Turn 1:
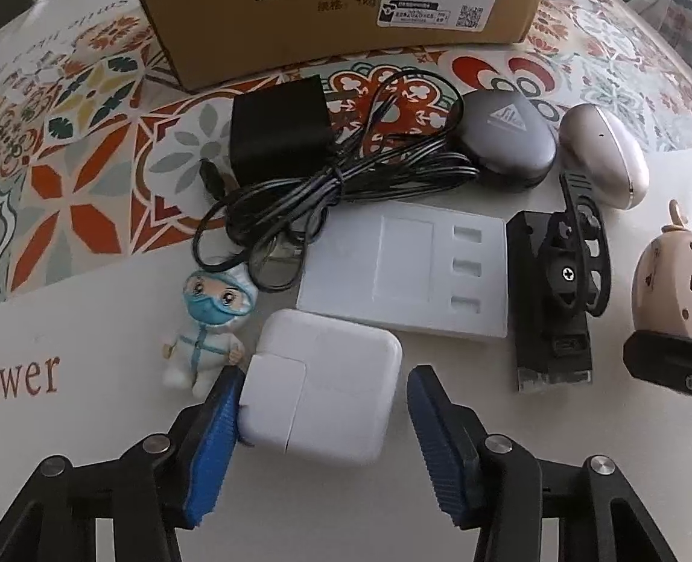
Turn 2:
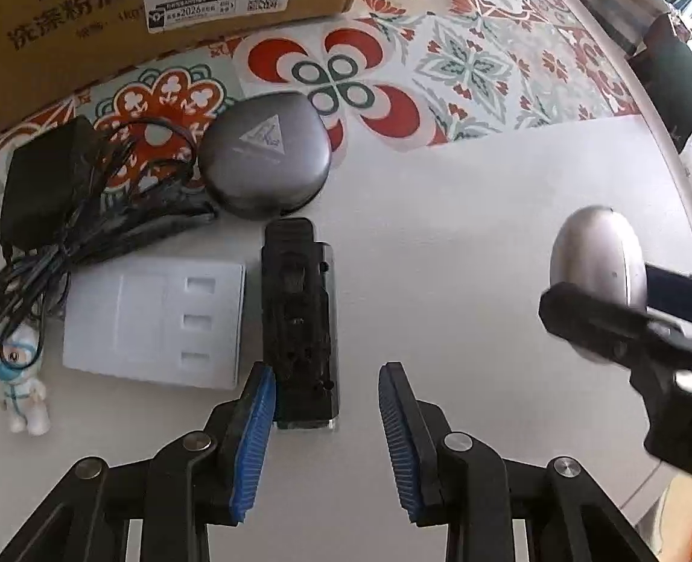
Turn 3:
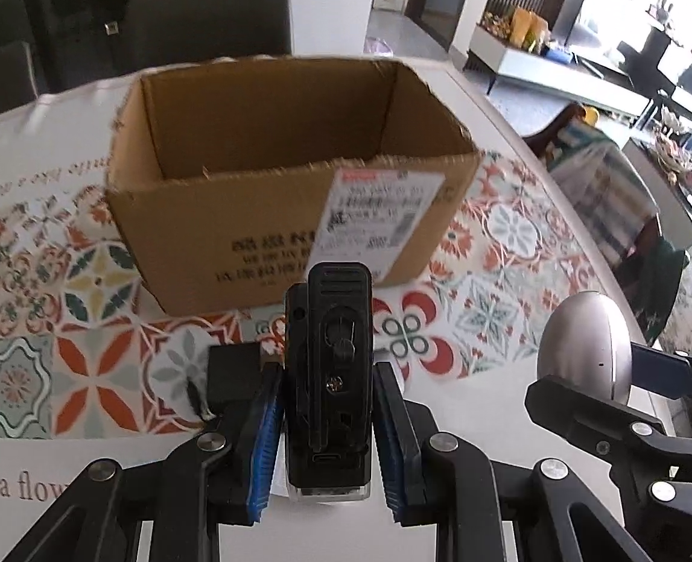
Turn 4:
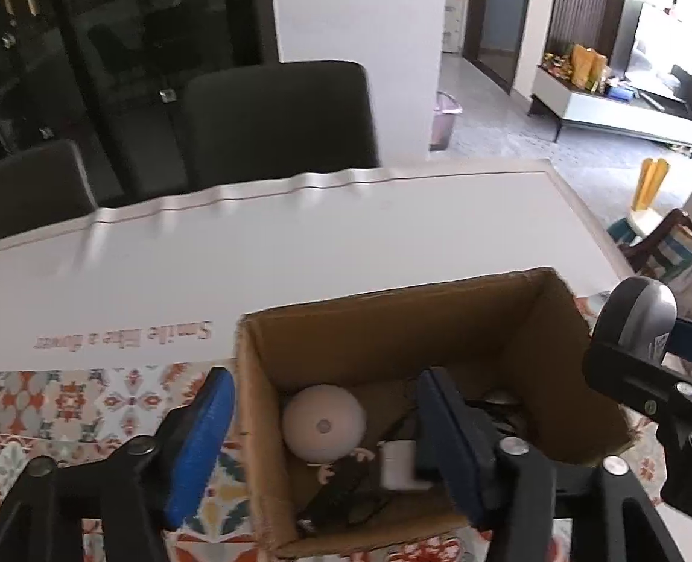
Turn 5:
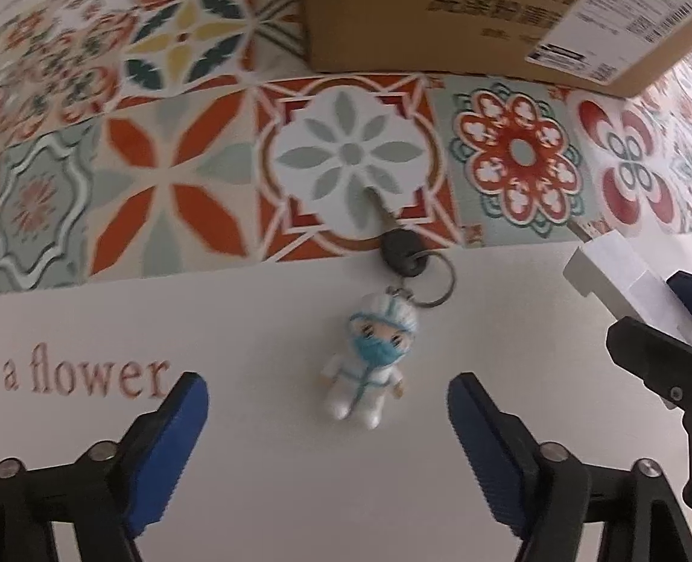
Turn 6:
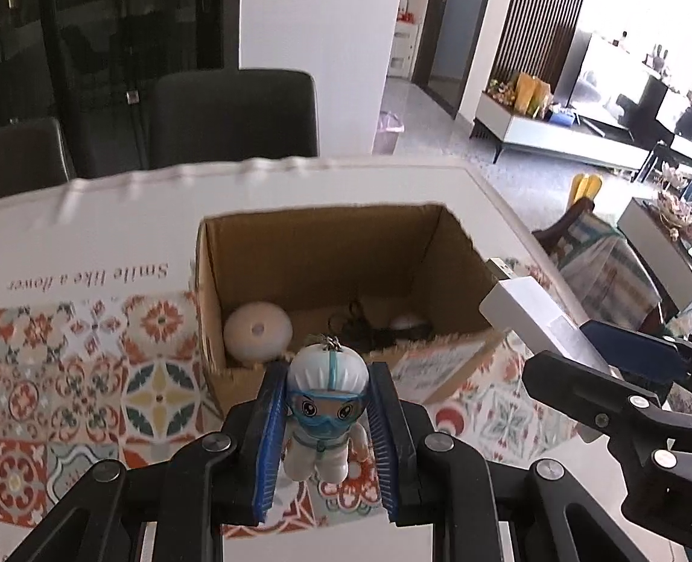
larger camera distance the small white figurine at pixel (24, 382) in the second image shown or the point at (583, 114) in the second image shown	the point at (583, 114) in the second image shown
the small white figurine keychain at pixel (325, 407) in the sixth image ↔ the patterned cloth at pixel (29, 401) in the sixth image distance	41.2 centimetres
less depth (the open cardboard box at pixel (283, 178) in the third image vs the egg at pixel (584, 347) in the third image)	the egg
